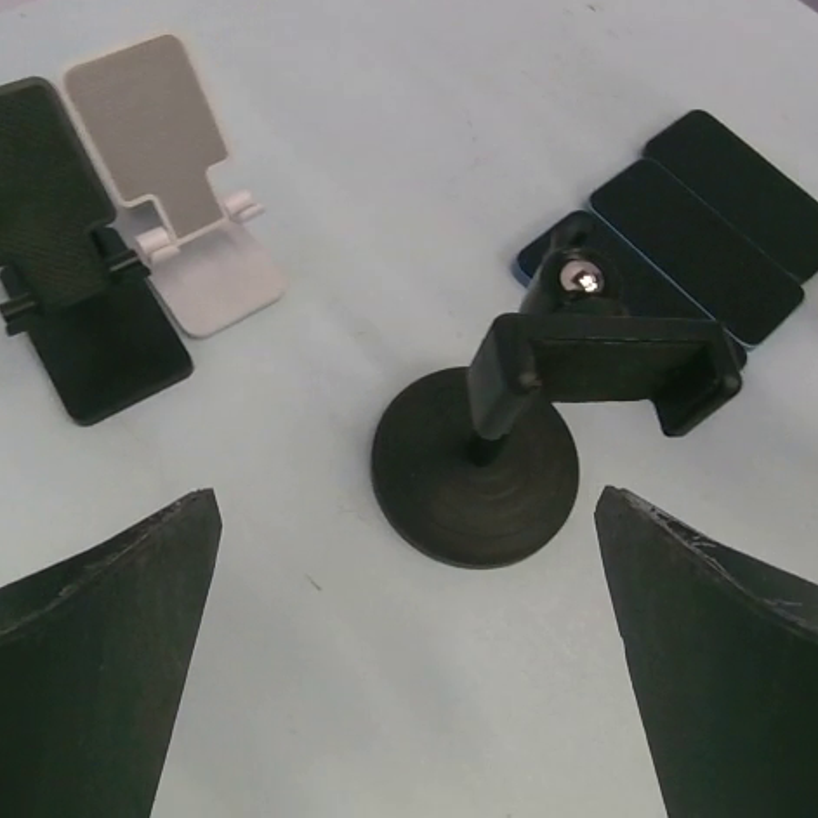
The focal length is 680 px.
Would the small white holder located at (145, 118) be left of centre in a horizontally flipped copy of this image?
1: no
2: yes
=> 1: no
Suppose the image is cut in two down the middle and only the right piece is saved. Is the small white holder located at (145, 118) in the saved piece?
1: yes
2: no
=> 2: no
